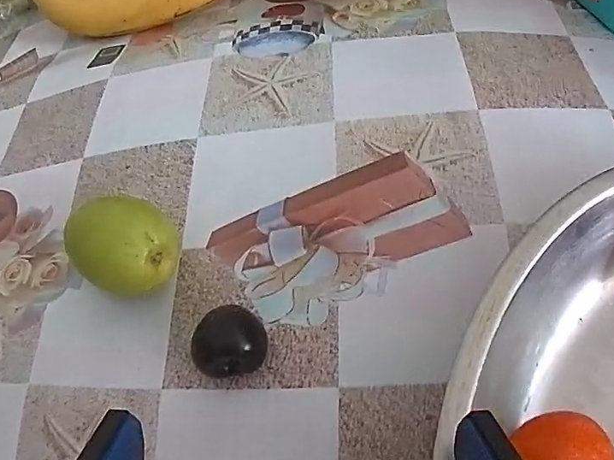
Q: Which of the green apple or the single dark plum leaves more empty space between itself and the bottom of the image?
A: The green apple.
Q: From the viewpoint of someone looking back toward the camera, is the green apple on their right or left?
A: Right.
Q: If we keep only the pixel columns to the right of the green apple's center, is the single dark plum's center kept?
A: Yes.
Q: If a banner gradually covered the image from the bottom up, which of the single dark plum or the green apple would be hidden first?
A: The single dark plum.
